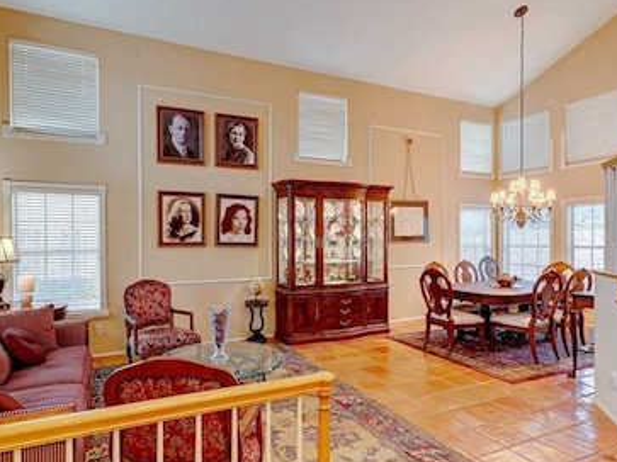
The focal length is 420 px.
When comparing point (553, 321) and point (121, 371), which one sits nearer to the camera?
point (121, 371)

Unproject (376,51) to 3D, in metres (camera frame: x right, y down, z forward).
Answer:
(0.90, -2.42, 5.84)

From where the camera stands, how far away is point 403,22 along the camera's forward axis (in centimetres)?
535

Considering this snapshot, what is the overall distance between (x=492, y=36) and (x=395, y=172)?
223 cm

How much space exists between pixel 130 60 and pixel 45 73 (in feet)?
3.06

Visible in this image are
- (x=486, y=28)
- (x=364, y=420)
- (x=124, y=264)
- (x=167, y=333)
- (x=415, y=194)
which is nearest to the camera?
(x=364, y=420)

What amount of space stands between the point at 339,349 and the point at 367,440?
2.37m

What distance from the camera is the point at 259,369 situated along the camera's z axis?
9.60 ft

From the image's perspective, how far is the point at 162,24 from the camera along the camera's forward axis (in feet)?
15.9

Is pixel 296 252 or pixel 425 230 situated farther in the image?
pixel 425 230

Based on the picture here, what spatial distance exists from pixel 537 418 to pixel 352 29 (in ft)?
15.1

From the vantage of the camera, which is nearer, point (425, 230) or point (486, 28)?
point (486, 28)

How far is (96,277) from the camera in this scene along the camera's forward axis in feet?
15.5

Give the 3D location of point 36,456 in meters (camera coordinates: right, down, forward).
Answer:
(-1.31, 1.08, 1.90)

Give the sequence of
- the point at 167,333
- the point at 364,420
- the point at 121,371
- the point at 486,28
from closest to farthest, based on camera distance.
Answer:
the point at 121,371
the point at 364,420
the point at 167,333
the point at 486,28

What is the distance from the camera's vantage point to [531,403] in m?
3.63

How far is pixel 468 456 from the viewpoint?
9.03 ft

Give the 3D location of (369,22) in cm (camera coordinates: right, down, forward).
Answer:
(72, -253, 526)

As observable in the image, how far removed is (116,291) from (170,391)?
368cm

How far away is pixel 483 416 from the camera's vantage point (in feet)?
11.0

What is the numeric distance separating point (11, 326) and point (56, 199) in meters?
1.74

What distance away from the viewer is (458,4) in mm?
5209

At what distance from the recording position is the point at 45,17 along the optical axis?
4532 millimetres
